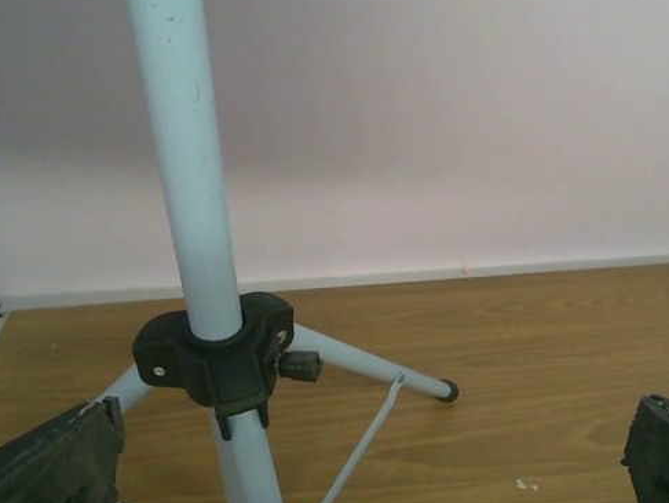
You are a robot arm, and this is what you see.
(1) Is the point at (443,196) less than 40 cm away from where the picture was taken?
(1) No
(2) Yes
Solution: 1
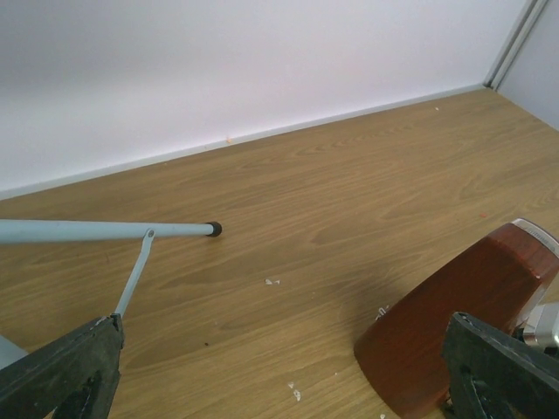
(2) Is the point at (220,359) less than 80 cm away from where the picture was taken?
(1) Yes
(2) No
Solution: 1
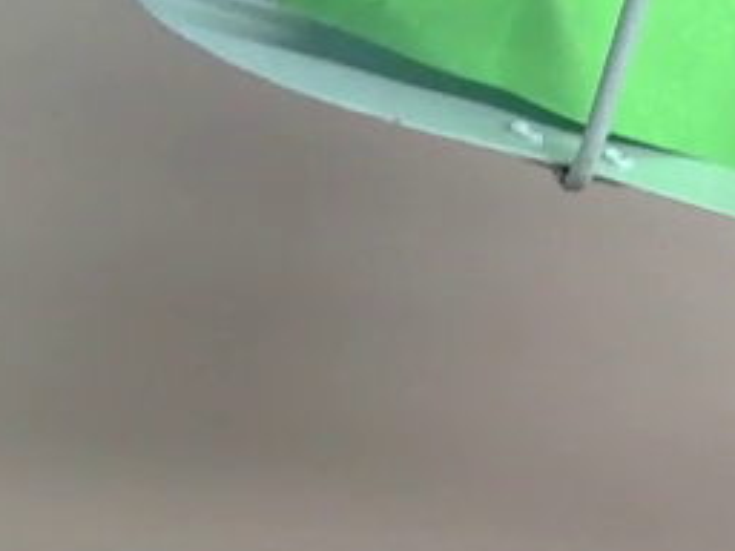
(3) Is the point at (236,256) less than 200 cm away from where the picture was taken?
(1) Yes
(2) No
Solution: 1
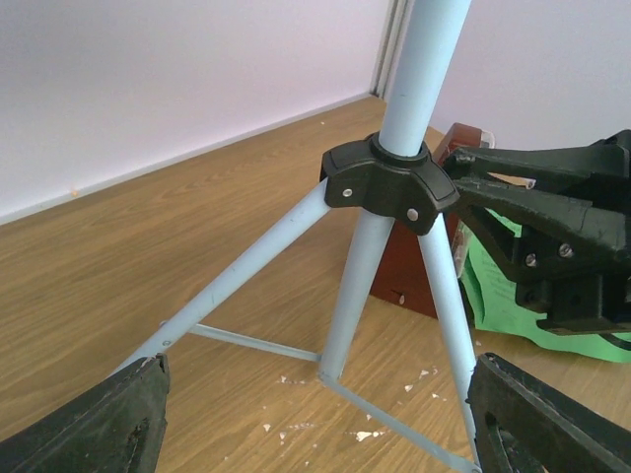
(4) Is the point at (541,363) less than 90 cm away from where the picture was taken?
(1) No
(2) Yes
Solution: 2
